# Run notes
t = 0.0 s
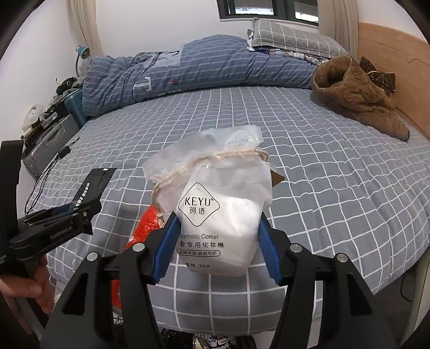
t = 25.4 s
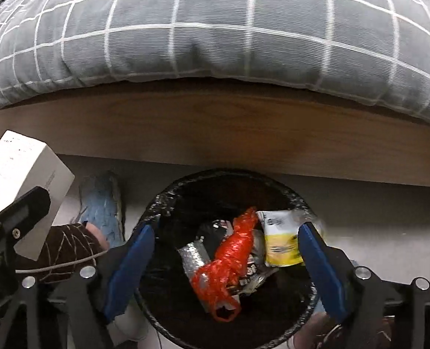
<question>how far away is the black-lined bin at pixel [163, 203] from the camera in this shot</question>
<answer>326 millimeters</answer>
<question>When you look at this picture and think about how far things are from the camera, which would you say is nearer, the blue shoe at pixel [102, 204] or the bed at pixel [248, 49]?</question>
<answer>the bed</answer>
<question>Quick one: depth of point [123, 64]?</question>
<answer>137 millimeters</answer>
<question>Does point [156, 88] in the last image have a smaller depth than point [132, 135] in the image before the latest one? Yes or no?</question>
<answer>yes</answer>
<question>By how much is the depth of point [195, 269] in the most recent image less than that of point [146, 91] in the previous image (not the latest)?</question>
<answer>399 millimeters</answer>
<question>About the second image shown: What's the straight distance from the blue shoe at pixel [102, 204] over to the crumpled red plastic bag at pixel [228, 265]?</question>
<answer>362 millimeters</answer>
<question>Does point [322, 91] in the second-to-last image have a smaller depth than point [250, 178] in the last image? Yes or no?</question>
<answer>no</answer>
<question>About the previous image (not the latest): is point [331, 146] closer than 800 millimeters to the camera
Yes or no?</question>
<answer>yes</answer>
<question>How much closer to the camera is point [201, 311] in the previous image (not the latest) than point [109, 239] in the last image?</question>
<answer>339 millimeters</answer>
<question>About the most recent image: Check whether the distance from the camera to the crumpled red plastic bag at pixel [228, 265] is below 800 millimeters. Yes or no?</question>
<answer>yes</answer>
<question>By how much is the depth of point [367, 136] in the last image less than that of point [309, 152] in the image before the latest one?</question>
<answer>151 millimeters</answer>
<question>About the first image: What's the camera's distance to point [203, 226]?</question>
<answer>101 millimeters</answer>
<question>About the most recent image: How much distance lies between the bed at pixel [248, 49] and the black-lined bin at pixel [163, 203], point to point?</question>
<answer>254 millimeters</answer>
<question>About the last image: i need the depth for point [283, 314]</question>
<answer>284 millimeters</answer>
